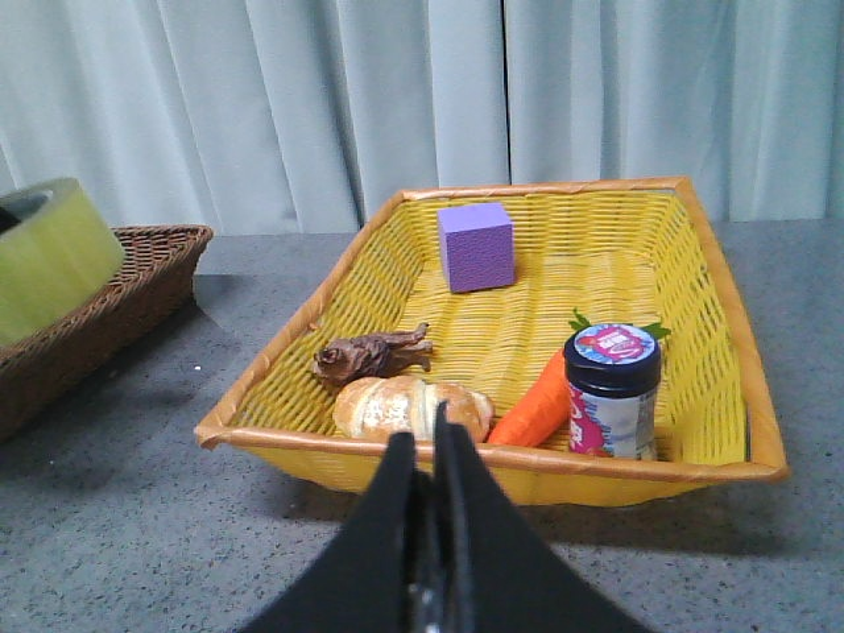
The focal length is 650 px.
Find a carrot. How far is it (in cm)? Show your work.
Position in the image: (536, 401)
Edge pixels: (524, 395), (561, 425)
Size in the image = √((561 - 524)² + (425 - 395)²) = 48 px
Physical size ≈ 2.7 cm
Distance = focal length · physical size / size in the image = 650 · 2.7 / 48 = 36.6 cm
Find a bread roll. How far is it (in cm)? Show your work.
Position in the image: (408, 406)
Edge pixels: (334, 407), (493, 412)
Size in the image = √((493 - 334)² + (412 - 407)²) = 159 px
Physical size ≈ 9.5 cm
Distance = focal length · physical size / size in the image = 650 · 9.5 / 159 = 38.8 cm
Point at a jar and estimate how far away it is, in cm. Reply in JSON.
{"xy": [613, 391], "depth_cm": 32.6}
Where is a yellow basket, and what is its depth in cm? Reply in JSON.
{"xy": [330, 442], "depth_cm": 32.6}
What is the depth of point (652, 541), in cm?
33.0
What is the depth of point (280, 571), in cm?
34.0
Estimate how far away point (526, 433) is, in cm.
36.9
